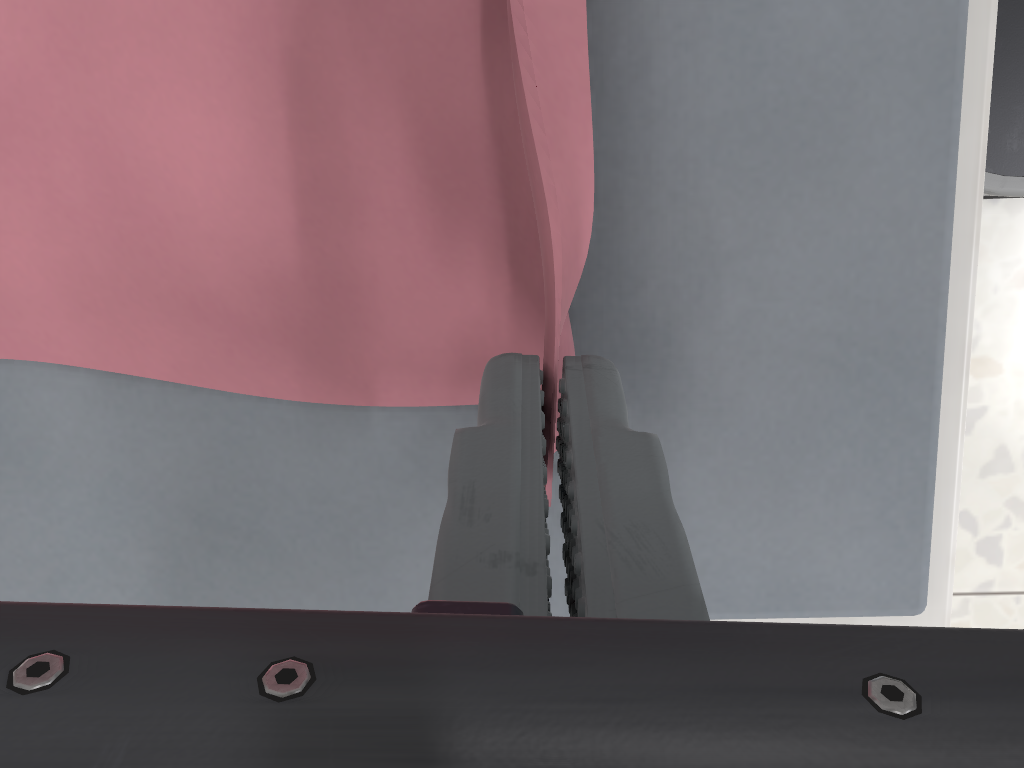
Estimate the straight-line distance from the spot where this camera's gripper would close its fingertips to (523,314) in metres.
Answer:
0.035

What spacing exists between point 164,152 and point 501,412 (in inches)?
4.32

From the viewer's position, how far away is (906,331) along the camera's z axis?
193 millimetres

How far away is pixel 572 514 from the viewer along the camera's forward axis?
0.388ft

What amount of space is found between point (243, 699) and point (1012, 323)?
1139 mm

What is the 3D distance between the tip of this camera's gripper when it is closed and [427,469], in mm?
52

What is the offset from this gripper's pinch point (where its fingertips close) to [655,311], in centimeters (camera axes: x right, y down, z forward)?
(2.6, -2.0, 3.0)

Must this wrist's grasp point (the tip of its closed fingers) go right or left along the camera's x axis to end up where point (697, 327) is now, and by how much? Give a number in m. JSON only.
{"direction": "right", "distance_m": 0.036}

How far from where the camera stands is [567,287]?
15.4cm

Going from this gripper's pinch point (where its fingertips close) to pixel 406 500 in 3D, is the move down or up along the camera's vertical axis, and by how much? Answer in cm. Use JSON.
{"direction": "down", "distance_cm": 2.6}

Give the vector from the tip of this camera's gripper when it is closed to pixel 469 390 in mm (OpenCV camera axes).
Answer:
(-17, -1, 34)

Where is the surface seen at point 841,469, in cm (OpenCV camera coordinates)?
(8.0, 2.1, 20.0)

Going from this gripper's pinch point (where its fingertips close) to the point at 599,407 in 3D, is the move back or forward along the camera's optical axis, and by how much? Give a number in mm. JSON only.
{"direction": "back", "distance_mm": 24}

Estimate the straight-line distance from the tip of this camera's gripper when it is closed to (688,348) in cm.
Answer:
4.8

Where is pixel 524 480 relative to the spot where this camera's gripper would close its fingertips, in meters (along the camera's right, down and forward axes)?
(-0.006, 0.011, -0.044)

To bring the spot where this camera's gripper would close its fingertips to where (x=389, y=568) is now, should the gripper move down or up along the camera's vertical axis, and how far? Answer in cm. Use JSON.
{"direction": "down", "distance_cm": 4.4}

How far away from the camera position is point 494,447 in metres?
0.126

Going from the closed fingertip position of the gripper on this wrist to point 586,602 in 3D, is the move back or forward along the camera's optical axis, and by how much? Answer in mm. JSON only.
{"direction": "back", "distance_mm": 66}

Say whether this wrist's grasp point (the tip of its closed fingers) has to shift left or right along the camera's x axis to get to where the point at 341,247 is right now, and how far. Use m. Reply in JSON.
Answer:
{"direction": "left", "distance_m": 0.047}

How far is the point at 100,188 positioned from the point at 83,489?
7.4 centimetres
